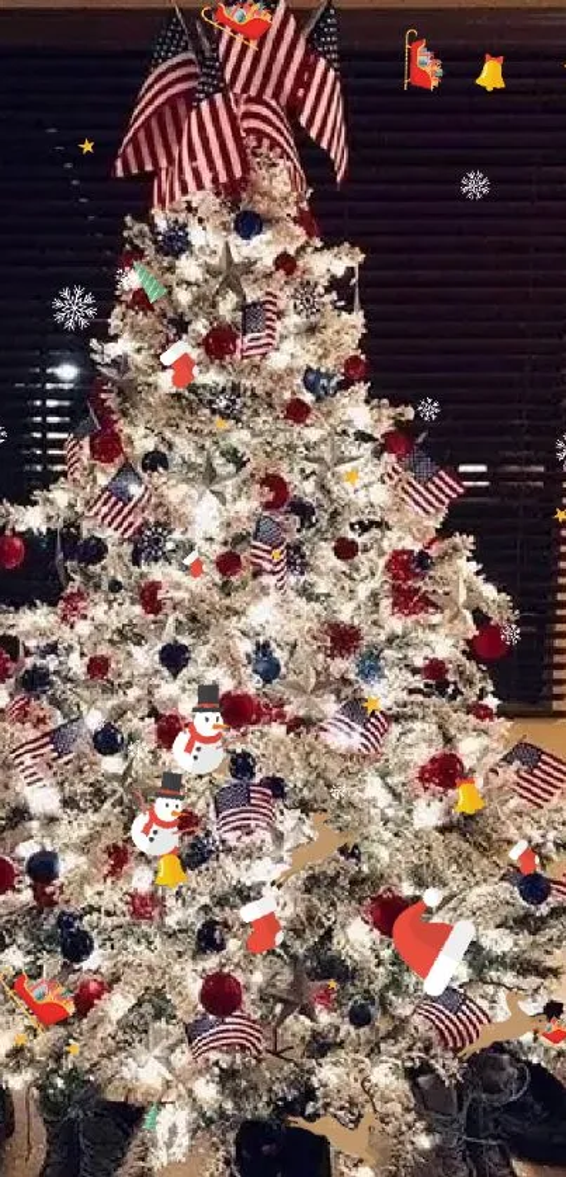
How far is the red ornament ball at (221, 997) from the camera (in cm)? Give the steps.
Opposite edges: (222, 971), (222, 1018)
Real size ≈ 9.2 cm
Size in the image = 1018 − 971 = 47 px
Focal length ≈ 1050 px
Distance = focal length × real size ÷ size in the image = 1050 × 9.2 ÷ 47 = 205.5 cm
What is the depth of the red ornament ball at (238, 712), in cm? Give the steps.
Opposite edges: (220, 710), (261, 710)
Real size ≈ 8.3 cm
Size in the image = 261 − 220 = 41 px
Distance = focal length × real size ÷ size in the image = 1050 × 8.3 ÷ 41 = 212.6 cm
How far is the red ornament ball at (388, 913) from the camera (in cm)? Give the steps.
Opposite edges: (405, 896), (381, 935)
Real size ≈ 9.7 cm
Size in the image = √((405 − 381)² + (935 − 896)²) = 46 px
Distance = focal length × real size ÷ size in the image = 1050 × 9.7 ÷ 46 = 221.4 cm
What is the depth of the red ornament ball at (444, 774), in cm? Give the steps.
Opposite edges: (417, 772), (465, 772)
Real size ≈ 10.0 cm
Size in the image = 465 − 417 = 48 px
Distance = focal length × real size ÷ size in the image = 1050 × 10.0 ÷ 48 = 218.8 cm
